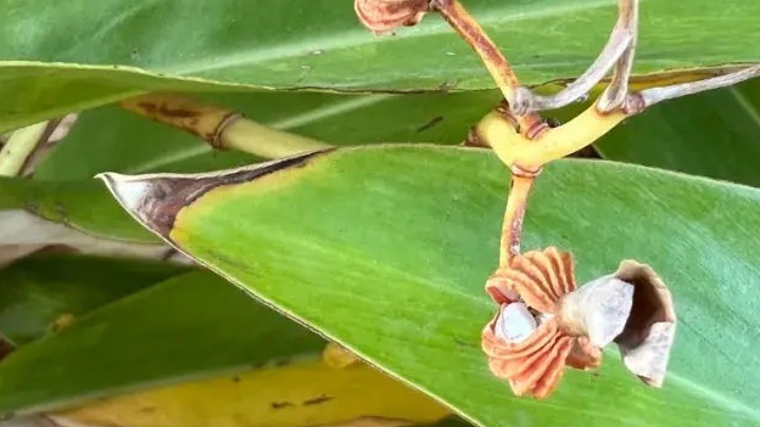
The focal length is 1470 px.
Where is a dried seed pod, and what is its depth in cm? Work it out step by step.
Location: (575, 321)
Edge pixels: (486, 326), (676, 319)
Span in the image = sqrt((676 - 486)^2 + (326 - 319)^2) = 190 px
Physical span ≈ 3.7 cm
Distance from the camera = focal length * physical span / span in the image = 1470 * 3.7 / 190 = 28.6 cm
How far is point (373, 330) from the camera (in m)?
0.410
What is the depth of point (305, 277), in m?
0.405
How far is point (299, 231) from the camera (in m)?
0.410
